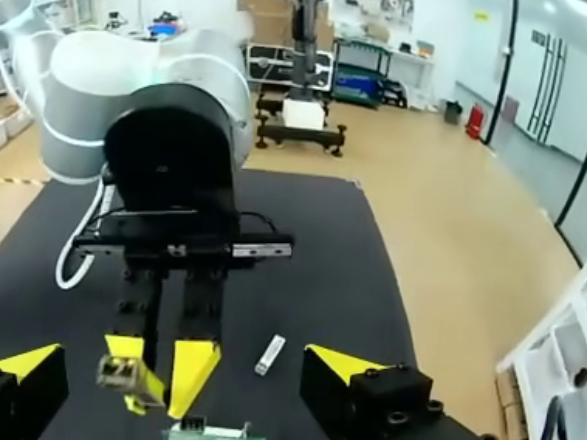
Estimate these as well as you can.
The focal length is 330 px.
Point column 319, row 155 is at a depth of 2.48 m.
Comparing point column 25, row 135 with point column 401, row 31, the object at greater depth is point column 401, row 31.
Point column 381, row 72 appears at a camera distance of 3.89 m.
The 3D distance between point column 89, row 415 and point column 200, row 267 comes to 0.25 m.
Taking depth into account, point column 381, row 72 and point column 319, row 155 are 2.25 m apart.
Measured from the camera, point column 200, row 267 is 0.18 m away.
